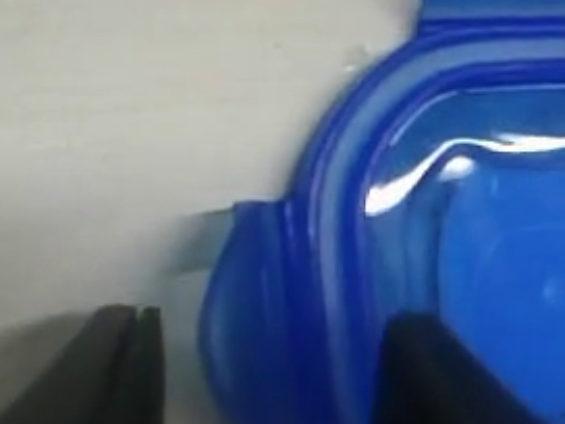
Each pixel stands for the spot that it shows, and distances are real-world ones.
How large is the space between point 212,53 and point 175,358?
43mm

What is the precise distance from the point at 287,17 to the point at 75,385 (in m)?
0.07

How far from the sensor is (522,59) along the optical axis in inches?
5.97

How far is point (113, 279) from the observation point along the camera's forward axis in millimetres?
139

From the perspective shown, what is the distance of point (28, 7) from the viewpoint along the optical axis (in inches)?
5.49

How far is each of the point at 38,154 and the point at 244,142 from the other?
2.9 cm

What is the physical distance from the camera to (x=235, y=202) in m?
0.14

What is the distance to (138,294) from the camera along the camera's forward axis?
0.458ft

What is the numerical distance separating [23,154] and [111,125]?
0.041 ft

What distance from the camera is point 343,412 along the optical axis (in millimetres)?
137

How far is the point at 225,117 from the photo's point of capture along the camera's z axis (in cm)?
14.6

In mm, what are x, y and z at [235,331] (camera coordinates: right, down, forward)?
(-6, 16, 135)

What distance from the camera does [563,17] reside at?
0.16 metres

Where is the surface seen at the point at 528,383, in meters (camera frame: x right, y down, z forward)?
(0.036, 0.025, 0.151)

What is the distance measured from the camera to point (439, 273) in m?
0.15

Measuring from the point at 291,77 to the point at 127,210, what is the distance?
0.103 feet

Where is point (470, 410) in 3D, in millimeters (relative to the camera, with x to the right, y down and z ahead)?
(17, 18, 95)
